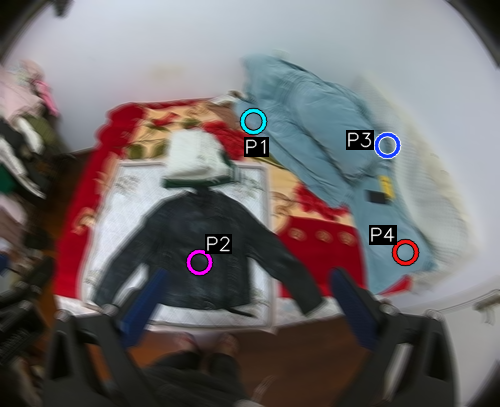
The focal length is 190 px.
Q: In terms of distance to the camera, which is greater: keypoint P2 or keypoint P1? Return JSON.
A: {"answer": "keypoint P1"}
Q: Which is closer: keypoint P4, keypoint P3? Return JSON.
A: {"answer": "keypoint P4"}
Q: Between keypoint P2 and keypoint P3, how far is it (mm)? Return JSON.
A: {"answer_mm": 1332}
